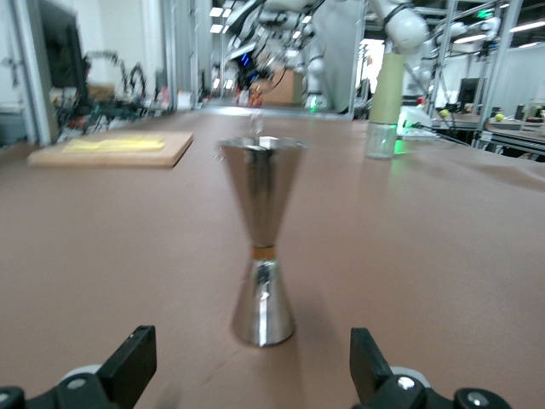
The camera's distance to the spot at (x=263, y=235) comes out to 18.5 cm.
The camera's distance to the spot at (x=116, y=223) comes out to 34.8 cm.
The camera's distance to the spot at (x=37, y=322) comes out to 20.0 cm.
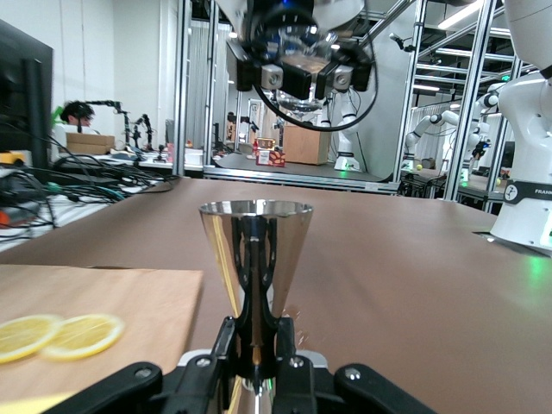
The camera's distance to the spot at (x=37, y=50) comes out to 90.2 cm.
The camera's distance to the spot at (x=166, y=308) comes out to 32.8 cm.
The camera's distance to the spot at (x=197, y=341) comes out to 30.7 cm.
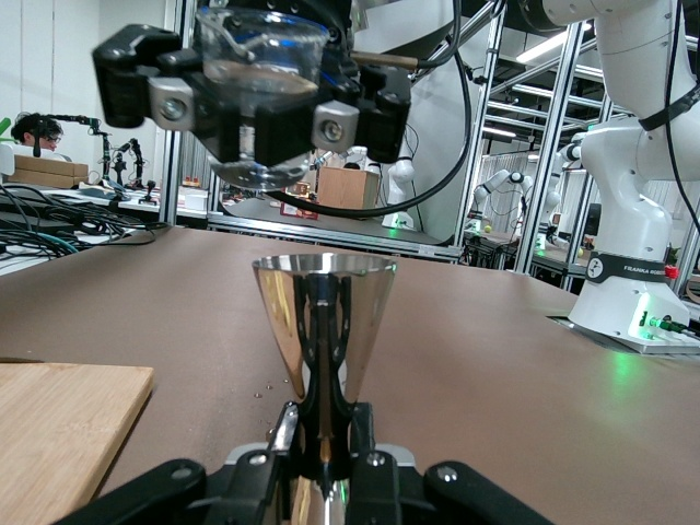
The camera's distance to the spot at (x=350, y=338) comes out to 12.5 cm.
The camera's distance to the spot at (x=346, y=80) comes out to 21.6 cm.
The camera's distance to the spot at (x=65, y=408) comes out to 28.2 cm.
